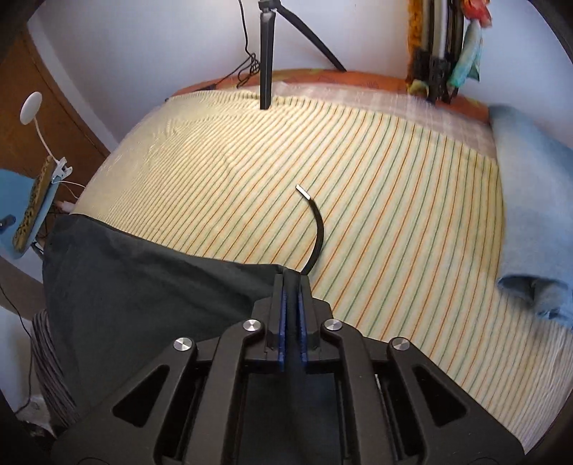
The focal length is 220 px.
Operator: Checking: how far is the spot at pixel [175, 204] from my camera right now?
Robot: approx. 21.4 cm
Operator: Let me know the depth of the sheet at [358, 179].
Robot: approx. 17.5 cm
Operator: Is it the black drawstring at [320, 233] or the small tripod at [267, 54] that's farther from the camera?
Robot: the small tripod
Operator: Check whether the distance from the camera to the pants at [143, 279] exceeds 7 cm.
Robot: yes
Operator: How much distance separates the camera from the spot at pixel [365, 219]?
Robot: approx. 15.6 cm
